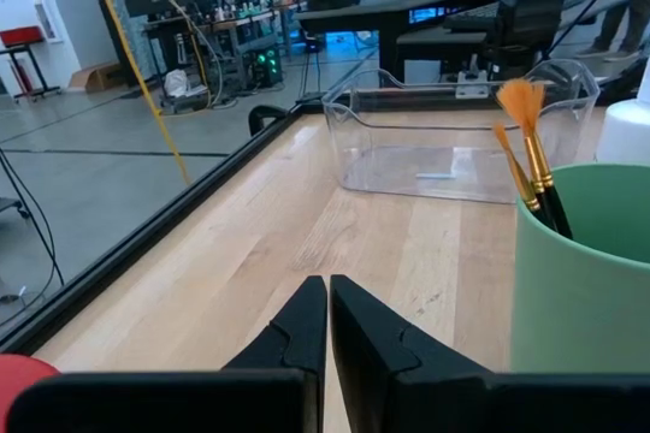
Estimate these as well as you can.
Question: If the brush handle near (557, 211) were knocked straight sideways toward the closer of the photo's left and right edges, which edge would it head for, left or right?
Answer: Right

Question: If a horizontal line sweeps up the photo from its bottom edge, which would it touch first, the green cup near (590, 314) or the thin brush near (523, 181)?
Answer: The green cup

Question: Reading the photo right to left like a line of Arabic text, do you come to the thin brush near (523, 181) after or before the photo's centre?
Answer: Before

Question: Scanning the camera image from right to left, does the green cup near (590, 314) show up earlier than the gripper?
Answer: Yes

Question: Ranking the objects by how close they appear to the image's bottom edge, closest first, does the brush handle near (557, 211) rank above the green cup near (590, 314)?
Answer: No

